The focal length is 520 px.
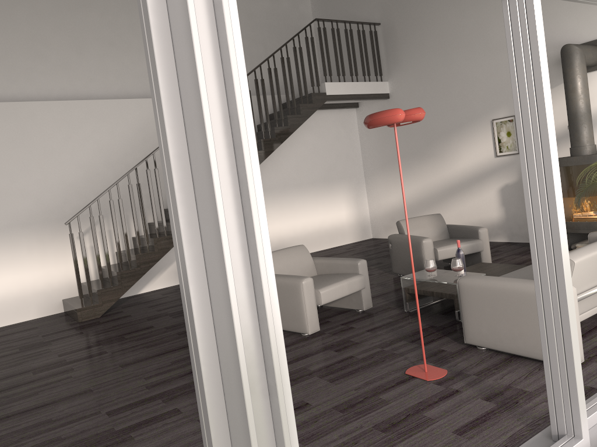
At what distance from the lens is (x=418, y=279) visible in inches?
190

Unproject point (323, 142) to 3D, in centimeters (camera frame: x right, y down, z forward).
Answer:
(49, -119, 1005)

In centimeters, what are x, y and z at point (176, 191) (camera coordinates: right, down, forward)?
(-33, -3, 140)

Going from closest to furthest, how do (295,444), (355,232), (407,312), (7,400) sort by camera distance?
(295,444)
(7,400)
(407,312)
(355,232)

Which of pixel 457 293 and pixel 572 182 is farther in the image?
pixel 572 182

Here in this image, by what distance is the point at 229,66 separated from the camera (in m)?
1.37

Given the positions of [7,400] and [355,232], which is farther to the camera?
[355,232]

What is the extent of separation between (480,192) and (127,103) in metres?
5.76

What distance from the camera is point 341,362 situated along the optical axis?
12.9 feet

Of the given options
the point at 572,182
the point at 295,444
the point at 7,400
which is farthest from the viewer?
the point at 572,182

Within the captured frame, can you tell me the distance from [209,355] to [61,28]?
849cm

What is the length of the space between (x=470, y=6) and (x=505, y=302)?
600 centimetres

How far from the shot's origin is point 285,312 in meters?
4.80

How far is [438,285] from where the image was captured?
16.0ft

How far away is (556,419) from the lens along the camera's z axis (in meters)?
2.46

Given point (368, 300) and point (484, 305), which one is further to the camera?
point (368, 300)

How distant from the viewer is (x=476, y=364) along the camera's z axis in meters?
3.55

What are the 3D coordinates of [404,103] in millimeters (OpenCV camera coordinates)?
(1942, -1822, 9428)

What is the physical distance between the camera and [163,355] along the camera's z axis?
186 inches

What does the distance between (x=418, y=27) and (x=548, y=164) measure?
7265 millimetres

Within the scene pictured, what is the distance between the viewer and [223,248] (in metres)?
1.33

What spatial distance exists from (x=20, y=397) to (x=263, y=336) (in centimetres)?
363

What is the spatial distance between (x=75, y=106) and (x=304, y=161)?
410 cm
